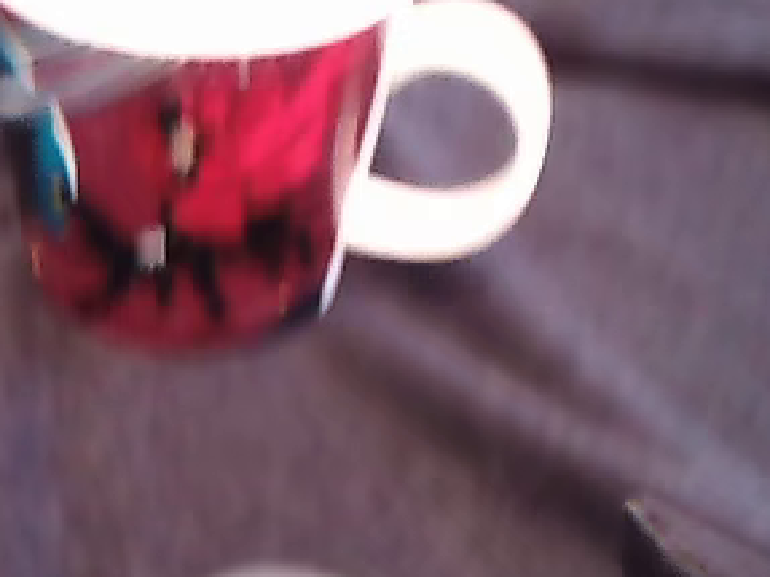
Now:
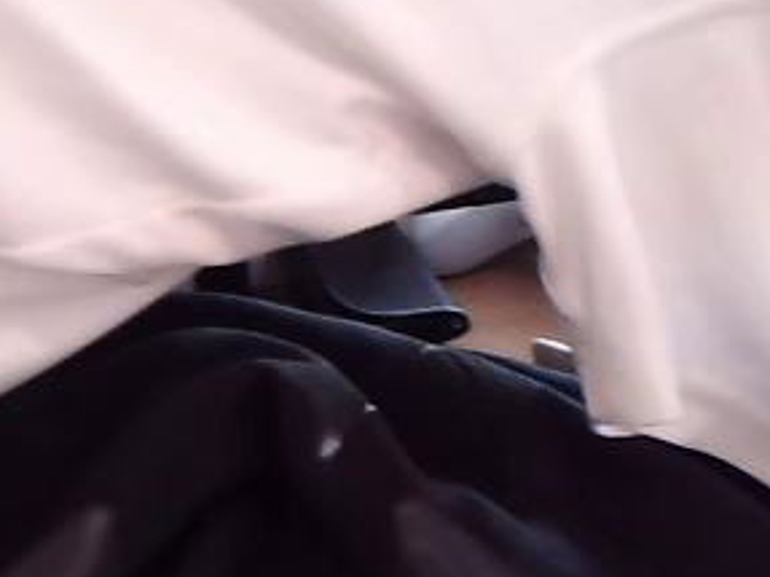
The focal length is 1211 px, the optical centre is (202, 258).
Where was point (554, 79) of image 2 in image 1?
out of view
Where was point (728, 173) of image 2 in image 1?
out of view
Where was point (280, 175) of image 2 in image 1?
out of view
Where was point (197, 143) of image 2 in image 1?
out of view
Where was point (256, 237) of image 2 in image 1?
out of view
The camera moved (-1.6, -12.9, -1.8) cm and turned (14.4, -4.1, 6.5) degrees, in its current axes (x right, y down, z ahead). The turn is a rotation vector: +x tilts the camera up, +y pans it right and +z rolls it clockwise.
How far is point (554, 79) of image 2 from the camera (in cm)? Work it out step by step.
Match in image 1: out of view, so can't triangulate
Depth by eye ≈ 34.2 cm
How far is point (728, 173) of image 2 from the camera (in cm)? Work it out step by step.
Match in image 1: out of view, so can't triangulate
Depth by eye ≈ 37.6 cm
